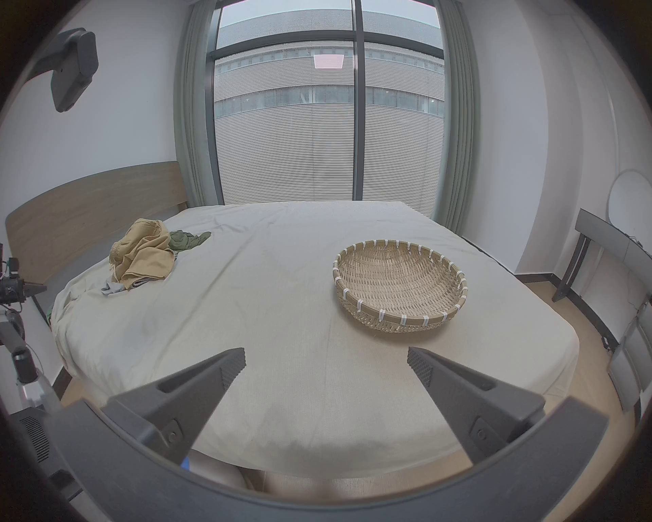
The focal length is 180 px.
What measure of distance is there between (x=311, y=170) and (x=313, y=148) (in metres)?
0.216

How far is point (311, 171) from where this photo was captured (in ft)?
5.215

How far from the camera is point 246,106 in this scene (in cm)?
125.4

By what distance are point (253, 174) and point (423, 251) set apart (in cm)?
174.7

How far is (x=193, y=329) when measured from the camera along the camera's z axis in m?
0.293

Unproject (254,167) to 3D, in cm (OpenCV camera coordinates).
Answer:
(-71.2, -93.8, 155.0)

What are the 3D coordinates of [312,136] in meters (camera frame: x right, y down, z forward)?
(-0.123, -1.166, 1.426)

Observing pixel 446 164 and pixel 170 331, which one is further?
pixel 446 164

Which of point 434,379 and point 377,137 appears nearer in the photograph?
point 434,379

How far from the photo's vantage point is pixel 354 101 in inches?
48.86

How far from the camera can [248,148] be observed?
145.7 centimetres

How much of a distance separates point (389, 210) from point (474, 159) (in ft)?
3.830

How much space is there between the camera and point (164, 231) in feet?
1.678

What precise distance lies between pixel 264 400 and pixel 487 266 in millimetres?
740

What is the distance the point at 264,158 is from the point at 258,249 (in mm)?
1372

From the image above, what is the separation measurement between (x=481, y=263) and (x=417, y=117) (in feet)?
5.016

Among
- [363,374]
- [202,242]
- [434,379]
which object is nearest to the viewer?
[434,379]

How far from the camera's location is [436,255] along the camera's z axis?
38.0cm

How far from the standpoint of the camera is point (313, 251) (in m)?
0.580

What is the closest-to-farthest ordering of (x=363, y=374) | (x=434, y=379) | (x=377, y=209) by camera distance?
(x=434, y=379), (x=363, y=374), (x=377, y=209)

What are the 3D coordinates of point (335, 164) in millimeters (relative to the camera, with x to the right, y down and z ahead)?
(95, -929, 1561)

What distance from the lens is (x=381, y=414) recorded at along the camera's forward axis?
17.5 cm

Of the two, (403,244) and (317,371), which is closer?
(317,371)
